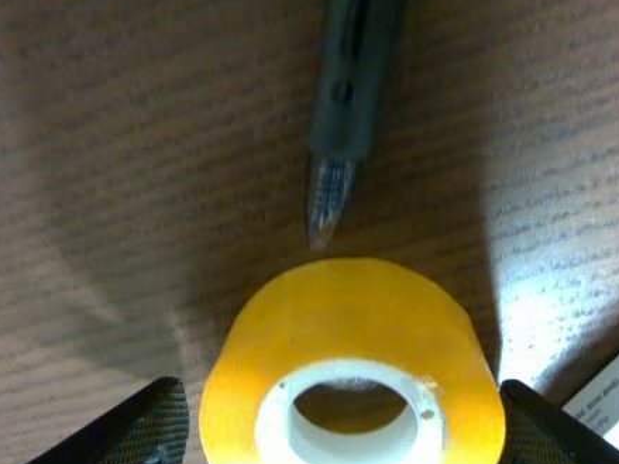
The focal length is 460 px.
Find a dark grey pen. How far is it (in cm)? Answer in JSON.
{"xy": [347, 72], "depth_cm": 6.7}
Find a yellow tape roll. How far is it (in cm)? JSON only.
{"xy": [347, 342], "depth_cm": 7.0}
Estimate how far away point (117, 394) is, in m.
0.102
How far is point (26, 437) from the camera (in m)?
0.107
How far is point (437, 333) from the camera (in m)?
0.075
